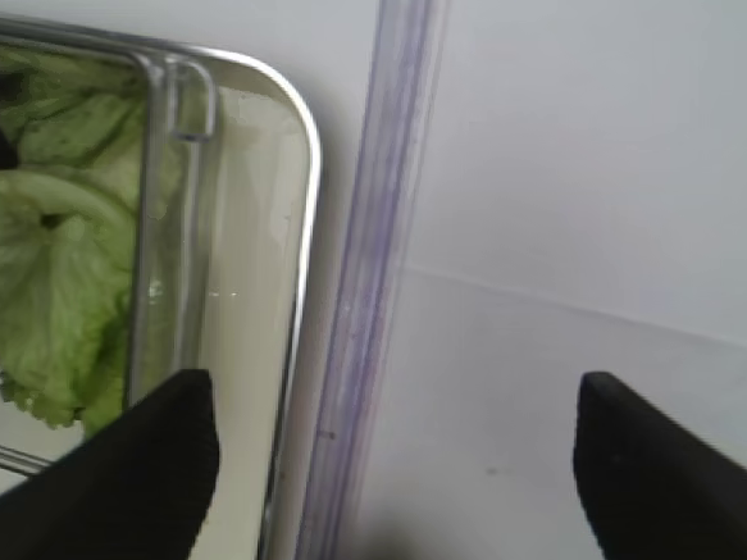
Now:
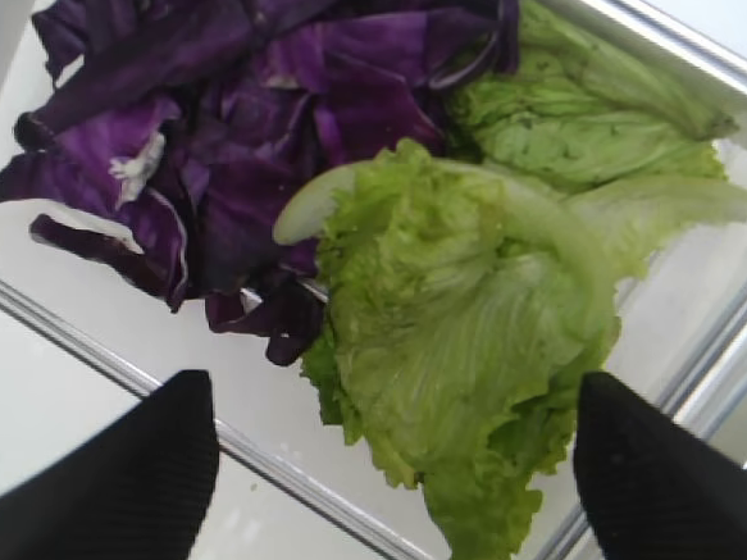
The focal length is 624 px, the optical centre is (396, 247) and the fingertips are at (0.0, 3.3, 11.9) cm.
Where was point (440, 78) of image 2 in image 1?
out of view
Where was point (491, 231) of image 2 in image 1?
[21, 213]
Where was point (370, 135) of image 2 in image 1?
out of view
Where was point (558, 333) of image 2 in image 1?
[111, 271]
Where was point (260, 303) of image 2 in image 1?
out of view
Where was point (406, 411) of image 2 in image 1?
[42, 368]
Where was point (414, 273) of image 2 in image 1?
out of view
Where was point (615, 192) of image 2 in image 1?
[107, 157]
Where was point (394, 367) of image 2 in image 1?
[16, 337]
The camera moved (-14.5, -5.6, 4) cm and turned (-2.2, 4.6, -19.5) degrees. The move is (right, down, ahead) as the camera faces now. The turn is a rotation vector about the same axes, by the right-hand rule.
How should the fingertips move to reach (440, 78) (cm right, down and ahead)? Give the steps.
Same point in image 1: out of view, so can't triangulate
Estimated depth ≈ 14.7 cm
Right of the camera = (x − centre x) × depth / focal length = (440 − 396) × 14.7 / 624 = 1.0 cm
Down from the camera = (y − centre y) × depth / focal length = (78 − 247) × 14.7 / 624 = -4.0 cm
From the fingertips = (right, down, depth) − fingertips = (1.0, -4.0, 14.7) − (0.0, 3.3, 11.9) = (1.0, -7.3, 2.8) cm
Between the fingers? no
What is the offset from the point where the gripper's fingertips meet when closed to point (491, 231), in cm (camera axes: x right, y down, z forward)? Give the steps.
Same point in image 1: (21, 213)
Lens distortion: small
With the camera's turn undone = (21, 213) rotated by (2.2, -4.6, 19.5) degrees = (-13, 47)
Shift in x = -13 − 491 = -504 px
Pixels from centre = -13 − 396 = -409 px
Depth = (focal length × move right − pixels from centre × move ahead) / shift = (624 × (-14.5) − (-409) × 4) / (-504) = (-9048 − (-1636)) / (-504) = -7412 / (-504) = 14.7 cm
Right of the camera = (x − centre x) × depth / focal length = (491 − 396) × 14.7 / 624 = 2.2 cm
Down from the camera = (y − centre y) × depth / focal length = (231 − 247) × 14.7 / 624 = -0.4 cm
From the fingertips = (right, down, depth) − fingertips = (2.2, -0.4, 14.7) − (0.0, 3.3, 11.9) = (2.2, -3.7, 2.8) cm
Between the fingers? no
